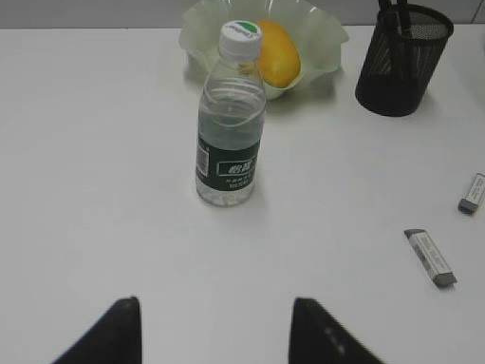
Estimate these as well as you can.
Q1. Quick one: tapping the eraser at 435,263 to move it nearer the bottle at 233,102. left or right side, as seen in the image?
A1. right

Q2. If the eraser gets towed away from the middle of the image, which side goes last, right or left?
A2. left

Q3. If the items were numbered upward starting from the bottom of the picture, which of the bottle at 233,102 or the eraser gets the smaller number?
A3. the eraser

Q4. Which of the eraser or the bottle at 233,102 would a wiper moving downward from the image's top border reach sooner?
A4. the bottle

